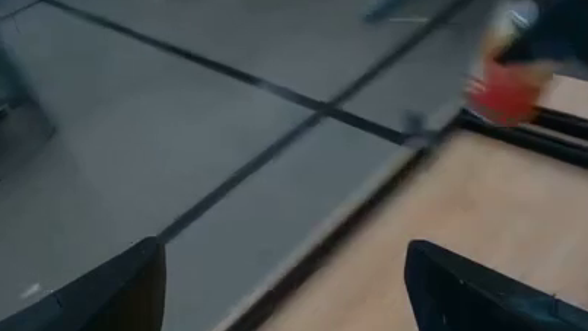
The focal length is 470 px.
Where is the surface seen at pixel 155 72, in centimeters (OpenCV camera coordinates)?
(-94.0, -62.9, 314.0)

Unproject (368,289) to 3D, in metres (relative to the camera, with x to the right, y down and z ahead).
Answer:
(0.086, 0.147, 0.561)

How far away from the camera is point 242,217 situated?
2.00m

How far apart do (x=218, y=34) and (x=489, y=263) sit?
3.14 m

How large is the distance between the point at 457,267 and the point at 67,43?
13.974ft

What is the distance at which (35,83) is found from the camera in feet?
10.84

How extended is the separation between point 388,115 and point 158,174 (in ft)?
3.84

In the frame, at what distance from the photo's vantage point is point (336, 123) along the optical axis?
237.6 centimetres

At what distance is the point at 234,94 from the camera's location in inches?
108.45

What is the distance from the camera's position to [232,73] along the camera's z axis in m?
2.94

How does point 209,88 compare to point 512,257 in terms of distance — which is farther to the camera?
point 209,88

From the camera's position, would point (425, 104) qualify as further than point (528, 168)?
Yes

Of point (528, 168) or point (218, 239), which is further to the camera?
point (218, 239)

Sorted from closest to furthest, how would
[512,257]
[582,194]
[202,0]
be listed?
[512,257], [582,194], [202,0]

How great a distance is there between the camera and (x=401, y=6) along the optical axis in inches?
125.82

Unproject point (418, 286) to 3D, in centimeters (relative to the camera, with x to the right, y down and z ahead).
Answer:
(2.7, 2.7, 10.5)

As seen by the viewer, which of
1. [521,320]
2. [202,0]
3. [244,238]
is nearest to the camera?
[521,320]

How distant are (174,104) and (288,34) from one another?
942 millimetres

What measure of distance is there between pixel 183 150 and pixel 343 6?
1.65 m

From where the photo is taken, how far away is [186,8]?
387.0 cm

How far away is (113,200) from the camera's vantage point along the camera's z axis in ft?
7.30

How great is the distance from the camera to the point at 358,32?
9.965 ft

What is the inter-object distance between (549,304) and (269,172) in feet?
6.94
